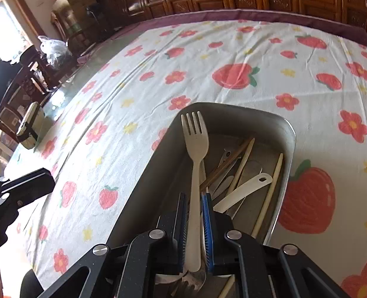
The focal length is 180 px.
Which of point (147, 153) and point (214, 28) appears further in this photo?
point (214, 28)

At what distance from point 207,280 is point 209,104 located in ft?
0.58

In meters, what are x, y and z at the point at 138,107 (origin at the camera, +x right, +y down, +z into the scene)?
(-0.082, -0.076, 0.317)

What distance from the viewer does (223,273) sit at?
6.4 centimetres

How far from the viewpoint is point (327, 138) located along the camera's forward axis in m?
0.17

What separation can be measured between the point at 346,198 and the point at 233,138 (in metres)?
0.15

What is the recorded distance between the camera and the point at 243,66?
29.4cm

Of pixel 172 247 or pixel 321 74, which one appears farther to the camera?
pixel 321 74

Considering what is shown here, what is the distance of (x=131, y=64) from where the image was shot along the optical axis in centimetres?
44.7

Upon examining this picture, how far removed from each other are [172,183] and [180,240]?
0.427ft

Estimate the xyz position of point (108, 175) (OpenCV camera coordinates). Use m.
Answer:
(-0.112, 0.038, 0.252)

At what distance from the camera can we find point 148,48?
1.564 ft

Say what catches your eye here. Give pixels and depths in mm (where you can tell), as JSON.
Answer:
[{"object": "cream fork", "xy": [195, 144]}, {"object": "metal tray", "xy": [290, 138], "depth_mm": 147}, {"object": "small box", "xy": [28, 126]}]

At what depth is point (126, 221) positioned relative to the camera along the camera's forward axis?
153mm

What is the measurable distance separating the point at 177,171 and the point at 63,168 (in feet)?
0.81

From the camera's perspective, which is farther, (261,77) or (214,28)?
(214,28)

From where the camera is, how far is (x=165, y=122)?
0.891 ft

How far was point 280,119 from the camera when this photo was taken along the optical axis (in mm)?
152
